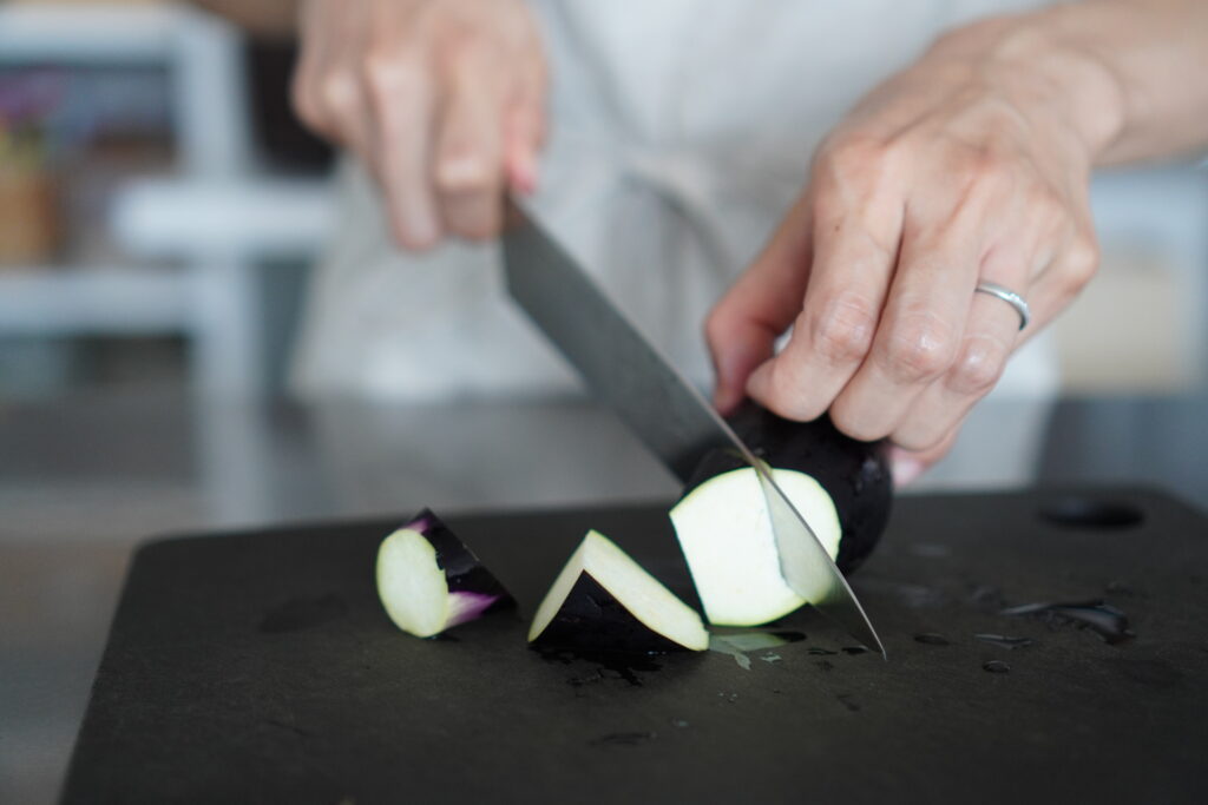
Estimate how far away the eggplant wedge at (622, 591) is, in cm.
53.0
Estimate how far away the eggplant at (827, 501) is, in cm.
55.7
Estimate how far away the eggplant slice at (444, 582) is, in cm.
54.5
